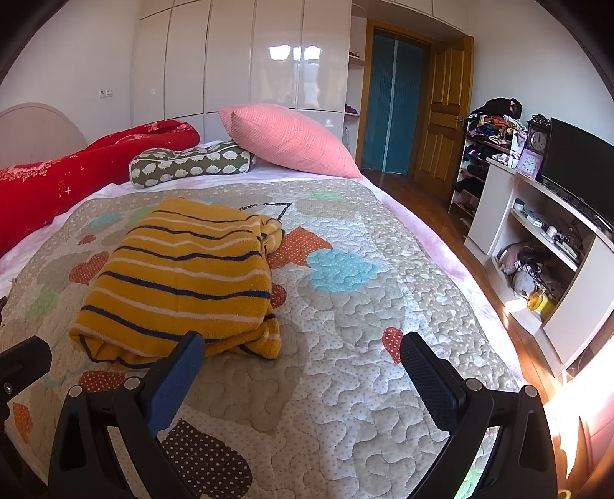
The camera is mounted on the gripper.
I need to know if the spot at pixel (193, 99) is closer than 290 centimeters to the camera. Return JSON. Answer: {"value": true}
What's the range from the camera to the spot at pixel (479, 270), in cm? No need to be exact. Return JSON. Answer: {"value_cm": 121}
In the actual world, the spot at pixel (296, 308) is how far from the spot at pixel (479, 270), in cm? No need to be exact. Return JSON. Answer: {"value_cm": 150}
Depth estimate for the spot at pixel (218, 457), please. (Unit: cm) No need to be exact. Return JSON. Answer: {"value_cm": 11}
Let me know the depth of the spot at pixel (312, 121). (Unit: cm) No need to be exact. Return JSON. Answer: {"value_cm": 59}
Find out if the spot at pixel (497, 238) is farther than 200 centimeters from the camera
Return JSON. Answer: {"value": false}
